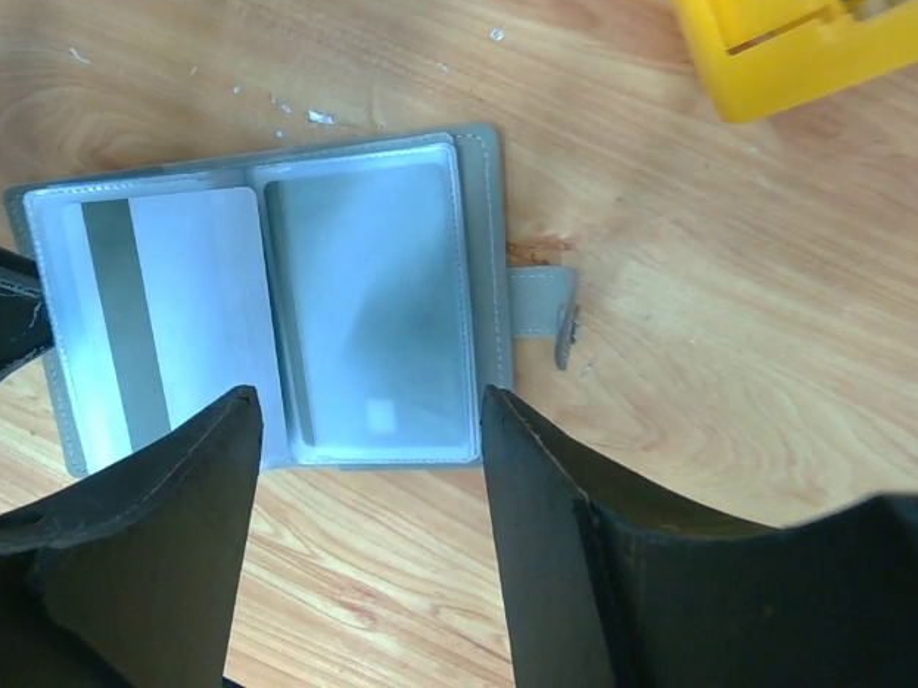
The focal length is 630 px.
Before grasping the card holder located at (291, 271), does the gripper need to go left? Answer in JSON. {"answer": true}
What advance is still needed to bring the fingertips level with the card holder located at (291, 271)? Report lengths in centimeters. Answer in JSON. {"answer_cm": 5.4}
